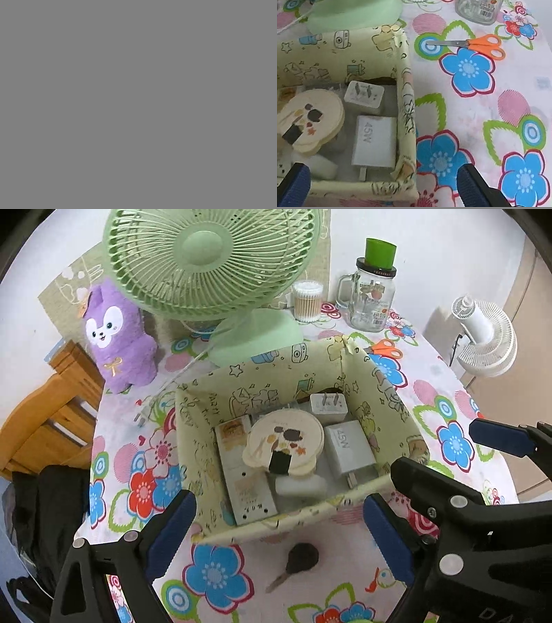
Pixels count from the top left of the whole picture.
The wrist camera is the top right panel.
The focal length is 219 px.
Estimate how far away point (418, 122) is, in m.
0.267
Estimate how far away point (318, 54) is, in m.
0.231
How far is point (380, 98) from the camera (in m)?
0.228
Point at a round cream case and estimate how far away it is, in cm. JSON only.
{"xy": [310, 119], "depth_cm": 21.6}
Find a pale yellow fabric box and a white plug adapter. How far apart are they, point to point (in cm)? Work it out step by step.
Pale yellow fabric box: pixel (327, 49), depth ≈ 22.5 cm
White plug adapter: pixel (363, 94), depth ≈ 23.2 cm
Gap across the image ≈ 6.1 cm
Depth gap = 23.2 - 22.5 = 0.7 cm
Distance = sqrt(gap across the image^2 + depth gap^2) = sqrt(6.1^2 + 0.7^2) = 6.1 cm
